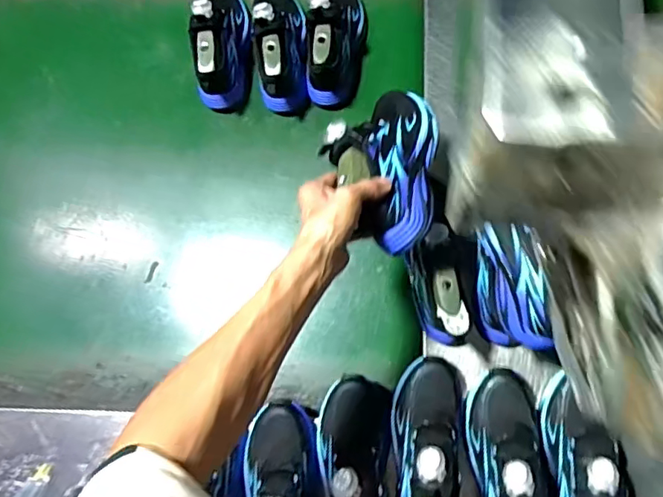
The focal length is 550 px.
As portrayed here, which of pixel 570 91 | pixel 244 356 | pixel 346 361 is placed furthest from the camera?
pixel 346 361

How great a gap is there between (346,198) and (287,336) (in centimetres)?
14.0

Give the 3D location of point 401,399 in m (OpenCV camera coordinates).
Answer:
(0.092, 0.190, 0.710)

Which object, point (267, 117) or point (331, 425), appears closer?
point (331, 425)

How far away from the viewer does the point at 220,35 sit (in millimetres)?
834

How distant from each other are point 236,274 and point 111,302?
0.189m

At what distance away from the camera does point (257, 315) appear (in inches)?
18.32

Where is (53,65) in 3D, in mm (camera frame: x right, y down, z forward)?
(-463, -311, 933)

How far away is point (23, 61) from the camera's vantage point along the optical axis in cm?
93.1

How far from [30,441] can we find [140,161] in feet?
1.409

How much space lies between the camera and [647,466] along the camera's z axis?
0.608 m

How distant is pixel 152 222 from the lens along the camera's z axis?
89.0 centimetres

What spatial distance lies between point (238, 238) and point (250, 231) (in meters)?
0.021

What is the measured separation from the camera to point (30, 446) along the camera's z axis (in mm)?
802

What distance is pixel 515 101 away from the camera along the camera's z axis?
0.451 ft

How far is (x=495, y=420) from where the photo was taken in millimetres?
677

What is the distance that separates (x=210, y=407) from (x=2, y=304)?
735 millimetres

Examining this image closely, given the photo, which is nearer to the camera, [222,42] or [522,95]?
[522,95]

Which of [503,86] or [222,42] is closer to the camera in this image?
[503,86]

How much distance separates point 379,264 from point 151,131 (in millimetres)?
443

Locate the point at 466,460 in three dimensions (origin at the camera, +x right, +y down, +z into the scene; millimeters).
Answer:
(174, 266, 706)

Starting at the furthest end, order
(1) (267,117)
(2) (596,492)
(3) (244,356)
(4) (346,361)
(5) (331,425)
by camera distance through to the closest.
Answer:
(1) (267,117), (4) (346,361), (5) (331,425), (2) (596,492), (3) (244,356)

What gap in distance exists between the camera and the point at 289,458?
694 mm
